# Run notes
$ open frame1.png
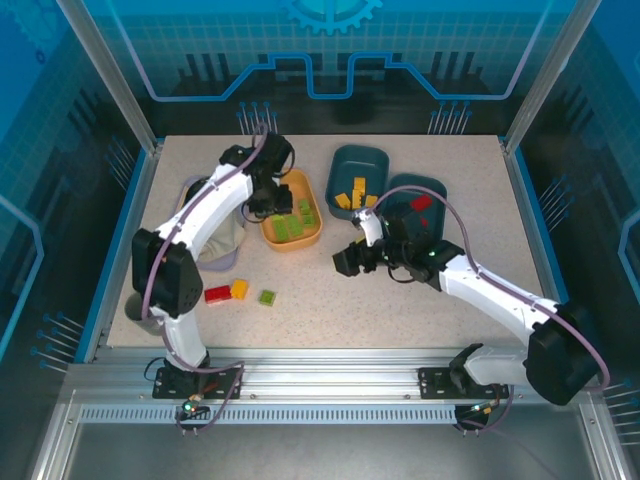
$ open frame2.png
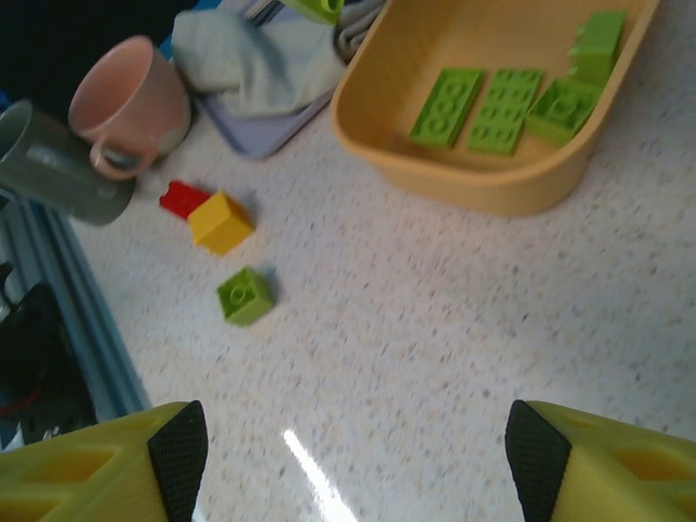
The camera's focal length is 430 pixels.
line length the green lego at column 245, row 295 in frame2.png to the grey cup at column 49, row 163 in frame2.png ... 230 mm
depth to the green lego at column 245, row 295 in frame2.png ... 309 mm
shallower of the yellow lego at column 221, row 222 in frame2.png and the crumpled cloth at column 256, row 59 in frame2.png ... The yellow lego
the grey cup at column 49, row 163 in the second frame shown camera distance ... 374 mm
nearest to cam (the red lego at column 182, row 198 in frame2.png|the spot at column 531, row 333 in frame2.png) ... The spot at column 531, row 333 in frame2.png
